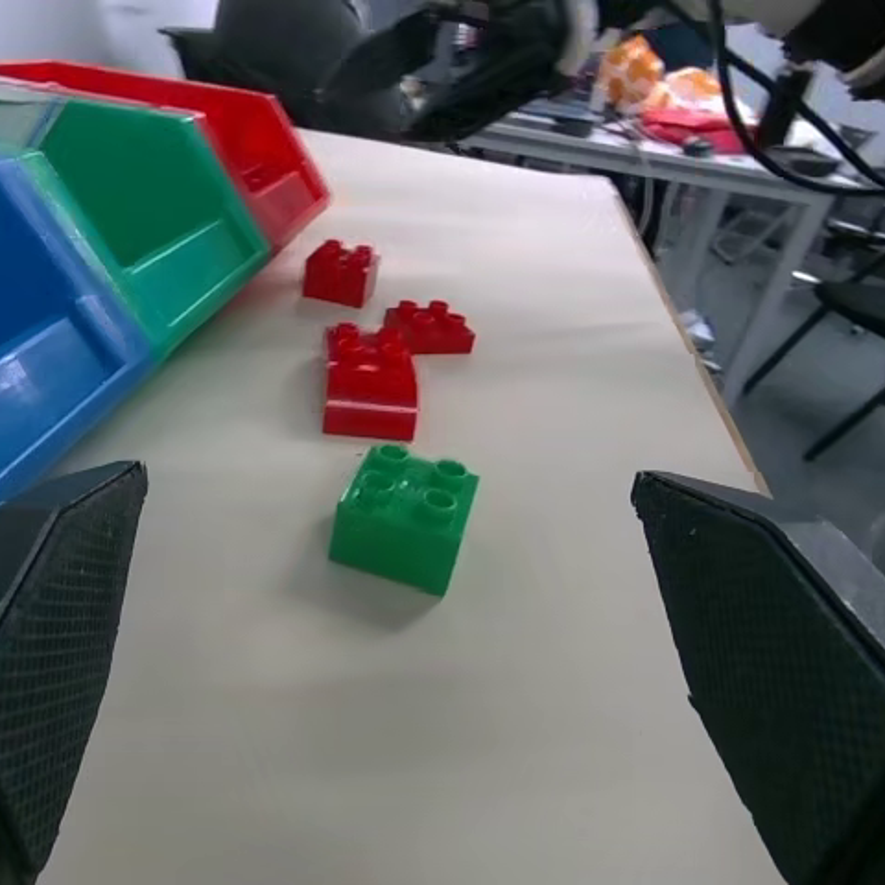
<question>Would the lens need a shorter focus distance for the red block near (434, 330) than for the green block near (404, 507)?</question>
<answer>No.</answer>
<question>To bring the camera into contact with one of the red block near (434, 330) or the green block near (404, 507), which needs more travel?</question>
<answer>The red block.</answer>
